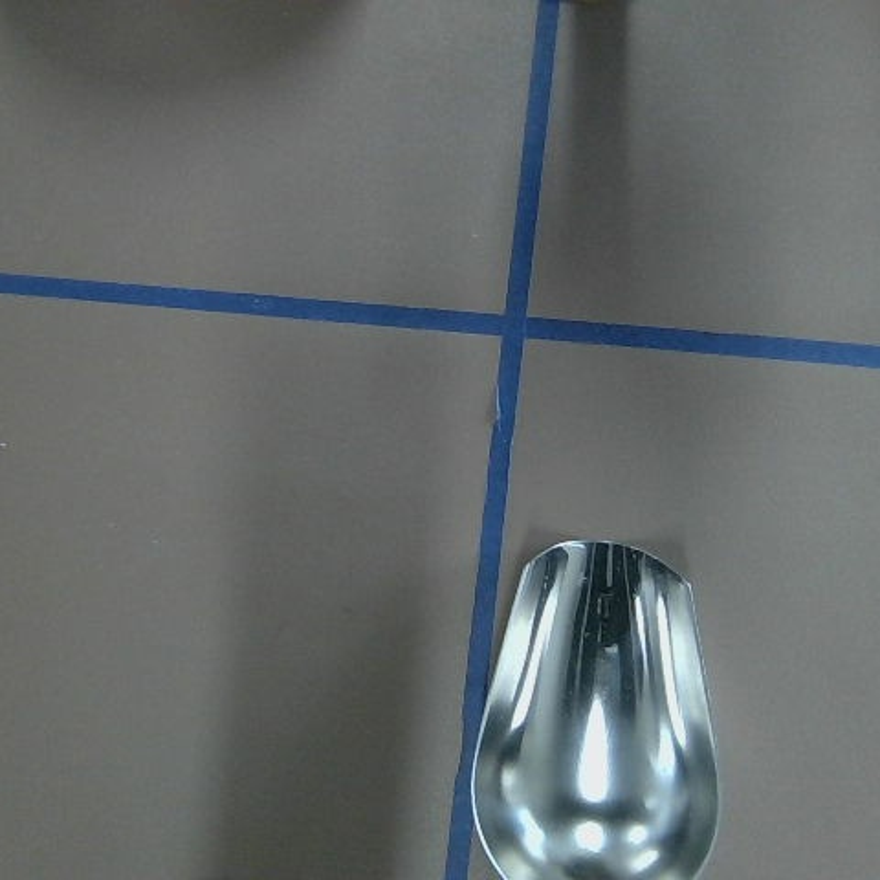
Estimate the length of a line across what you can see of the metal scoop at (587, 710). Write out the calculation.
True size ≈ 9.2 cm
Opposite edges: (486, 710), (708, 710)
Size in the image = 708 - 486 = 222 px
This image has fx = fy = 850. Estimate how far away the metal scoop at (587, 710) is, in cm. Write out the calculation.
Distance = focal length * true size / size in the image = 850 * 9.2 / 222 = 35.2 cm
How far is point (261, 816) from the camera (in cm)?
38.9
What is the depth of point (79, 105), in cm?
42.3
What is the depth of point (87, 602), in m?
0.405
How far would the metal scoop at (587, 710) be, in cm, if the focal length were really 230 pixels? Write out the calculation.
Distance = focal length * true size / size in the image = 230 * 9.2 / 222 = 9.5 cm
